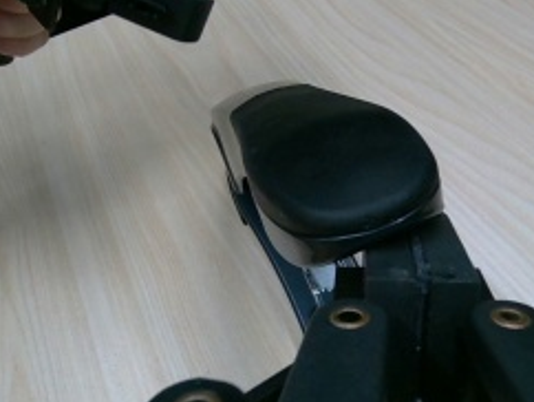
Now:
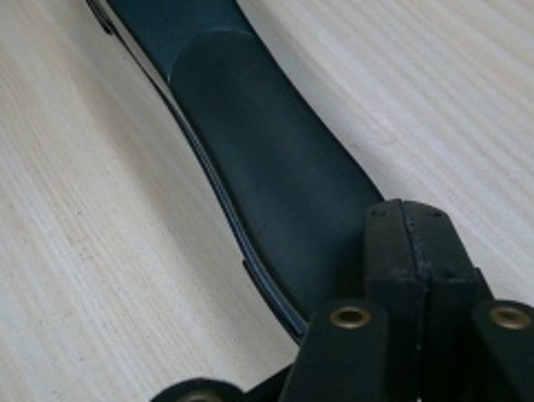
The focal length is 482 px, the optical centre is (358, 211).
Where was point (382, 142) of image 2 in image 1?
hidden
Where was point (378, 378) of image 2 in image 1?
on the gripper
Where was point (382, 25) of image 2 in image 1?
[459, 232]
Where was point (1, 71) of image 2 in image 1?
[163, 249]
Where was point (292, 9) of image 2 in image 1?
hidden
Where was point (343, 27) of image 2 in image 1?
hidden
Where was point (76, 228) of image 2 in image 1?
hidden
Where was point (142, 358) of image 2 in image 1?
out of view
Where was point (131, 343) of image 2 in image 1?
out of view
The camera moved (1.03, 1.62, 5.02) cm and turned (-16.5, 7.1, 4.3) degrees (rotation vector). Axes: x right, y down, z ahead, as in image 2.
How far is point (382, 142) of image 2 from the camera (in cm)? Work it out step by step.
Match in image 1: hidden, so can't triangulate
Depth by eye ≈ 20.2 cm
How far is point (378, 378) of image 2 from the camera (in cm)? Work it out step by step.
Match in image 1: it moves with the camera, so can't triangulate
Depth by eye ≈ 5.8 cm
